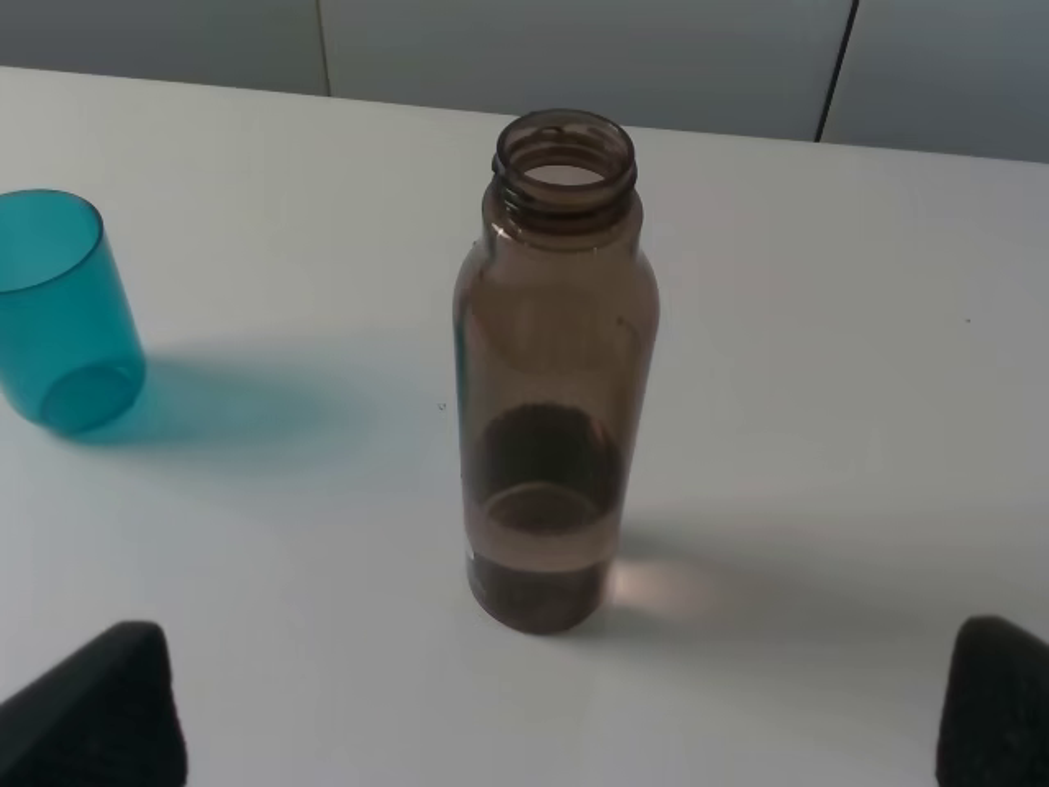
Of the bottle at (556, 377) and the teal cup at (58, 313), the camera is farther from the teal cup.
